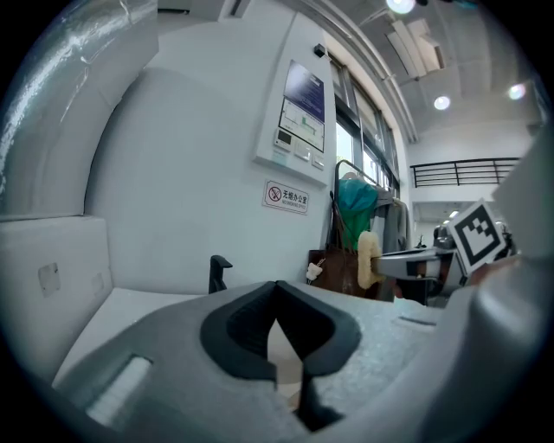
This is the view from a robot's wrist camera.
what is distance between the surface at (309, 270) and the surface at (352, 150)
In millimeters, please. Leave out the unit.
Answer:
1815
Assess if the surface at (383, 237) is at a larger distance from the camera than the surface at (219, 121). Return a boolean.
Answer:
True
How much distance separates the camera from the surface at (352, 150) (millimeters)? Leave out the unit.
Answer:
1577
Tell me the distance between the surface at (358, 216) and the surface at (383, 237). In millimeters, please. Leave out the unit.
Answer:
184
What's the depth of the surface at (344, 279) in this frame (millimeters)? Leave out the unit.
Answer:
461
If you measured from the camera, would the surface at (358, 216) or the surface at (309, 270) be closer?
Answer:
surface at (309, 270)
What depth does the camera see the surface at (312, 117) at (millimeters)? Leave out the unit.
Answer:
619
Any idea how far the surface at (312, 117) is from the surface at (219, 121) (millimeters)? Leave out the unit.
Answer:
506
